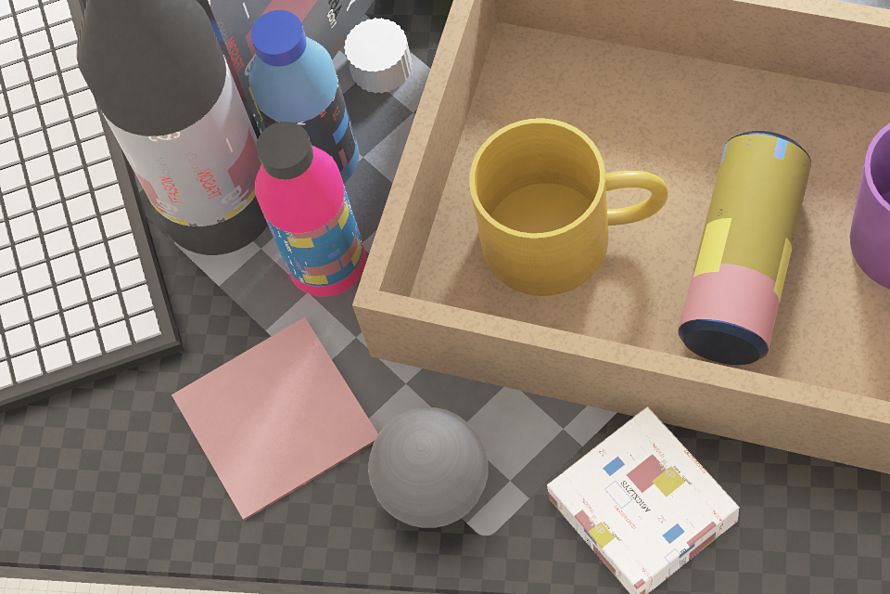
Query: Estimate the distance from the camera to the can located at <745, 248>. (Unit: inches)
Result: 41.2
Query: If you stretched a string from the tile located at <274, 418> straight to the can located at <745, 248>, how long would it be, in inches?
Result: 11.7
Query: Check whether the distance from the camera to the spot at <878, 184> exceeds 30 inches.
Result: yes
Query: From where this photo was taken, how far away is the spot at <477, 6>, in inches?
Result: 44.5
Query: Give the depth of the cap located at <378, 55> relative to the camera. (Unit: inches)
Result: 45.9
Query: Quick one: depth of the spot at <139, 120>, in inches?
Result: 39.2
